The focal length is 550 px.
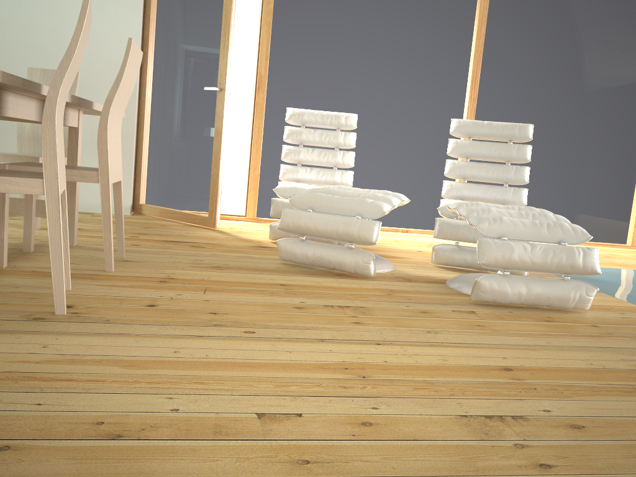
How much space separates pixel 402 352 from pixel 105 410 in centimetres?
91

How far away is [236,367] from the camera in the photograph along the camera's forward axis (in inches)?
58.7

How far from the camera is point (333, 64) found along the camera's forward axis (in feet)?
15.4

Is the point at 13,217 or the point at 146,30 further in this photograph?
the point at 146,30

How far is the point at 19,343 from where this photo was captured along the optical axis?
1518 millimetres

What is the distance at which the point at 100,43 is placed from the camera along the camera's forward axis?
420cm

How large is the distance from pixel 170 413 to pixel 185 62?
340 cm

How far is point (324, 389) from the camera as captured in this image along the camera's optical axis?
1.40 metres

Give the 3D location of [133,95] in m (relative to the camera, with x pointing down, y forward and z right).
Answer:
(-0.98, 4.29, -1.44)

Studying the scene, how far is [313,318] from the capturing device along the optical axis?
2.01 metres

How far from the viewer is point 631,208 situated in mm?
5379

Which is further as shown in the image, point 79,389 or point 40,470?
point 79,389

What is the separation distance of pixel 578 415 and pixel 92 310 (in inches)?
59.7

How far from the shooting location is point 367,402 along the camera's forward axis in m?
1.35

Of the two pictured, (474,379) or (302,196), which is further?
(302,196)

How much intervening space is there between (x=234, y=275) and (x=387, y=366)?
1.17 m

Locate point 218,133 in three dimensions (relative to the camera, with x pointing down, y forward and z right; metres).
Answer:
(-0.63, 3.94, -0.71)

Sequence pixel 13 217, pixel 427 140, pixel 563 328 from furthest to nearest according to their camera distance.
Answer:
pixel 427 140 → pixel 13 217 → pixel 563 328

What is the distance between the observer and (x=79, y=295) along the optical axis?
6.65 feet

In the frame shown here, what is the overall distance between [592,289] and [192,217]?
9.03 ft

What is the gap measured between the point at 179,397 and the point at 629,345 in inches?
66.2

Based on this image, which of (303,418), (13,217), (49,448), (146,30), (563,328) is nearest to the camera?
(49,448)

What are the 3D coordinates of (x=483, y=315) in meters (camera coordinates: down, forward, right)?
(0.39, 2.30, 0.69)
